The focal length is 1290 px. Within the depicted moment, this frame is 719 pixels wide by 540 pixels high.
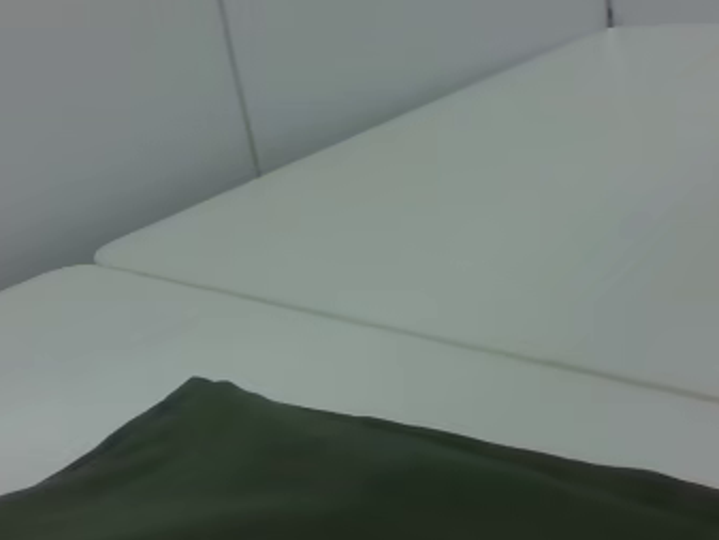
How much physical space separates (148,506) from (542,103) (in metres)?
0.631

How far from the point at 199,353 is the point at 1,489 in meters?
0.147

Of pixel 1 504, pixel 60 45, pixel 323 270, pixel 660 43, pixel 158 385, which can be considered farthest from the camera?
pixel 660 43

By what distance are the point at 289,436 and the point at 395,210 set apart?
12.75 inches

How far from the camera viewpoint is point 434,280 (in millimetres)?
719

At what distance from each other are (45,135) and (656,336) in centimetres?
50.7

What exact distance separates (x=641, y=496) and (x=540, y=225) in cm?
32.7

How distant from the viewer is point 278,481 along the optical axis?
0.527 m

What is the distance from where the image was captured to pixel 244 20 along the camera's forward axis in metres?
1.015

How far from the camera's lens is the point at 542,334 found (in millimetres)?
622

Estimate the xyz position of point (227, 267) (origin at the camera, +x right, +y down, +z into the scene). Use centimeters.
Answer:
(-8.4, -0.1, 81.9)

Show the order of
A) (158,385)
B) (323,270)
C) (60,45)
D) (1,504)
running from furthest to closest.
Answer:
(60,45) → (323,270) → (158,385) → (1,504)

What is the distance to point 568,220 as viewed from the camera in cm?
76.7

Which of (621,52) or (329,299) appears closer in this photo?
(329,299)

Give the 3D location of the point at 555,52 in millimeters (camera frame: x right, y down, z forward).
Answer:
(182, -203, 1223)

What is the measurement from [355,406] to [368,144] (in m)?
0.499

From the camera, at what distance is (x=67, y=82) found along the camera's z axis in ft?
3.050

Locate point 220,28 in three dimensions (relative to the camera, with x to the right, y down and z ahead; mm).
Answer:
(-108, -188, 1002)

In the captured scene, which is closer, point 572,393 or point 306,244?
point 572,393

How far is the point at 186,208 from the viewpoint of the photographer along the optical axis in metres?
1.011

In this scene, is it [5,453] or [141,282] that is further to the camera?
[141,282]

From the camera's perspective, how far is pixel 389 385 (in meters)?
0.600

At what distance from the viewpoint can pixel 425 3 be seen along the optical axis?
3.692ft
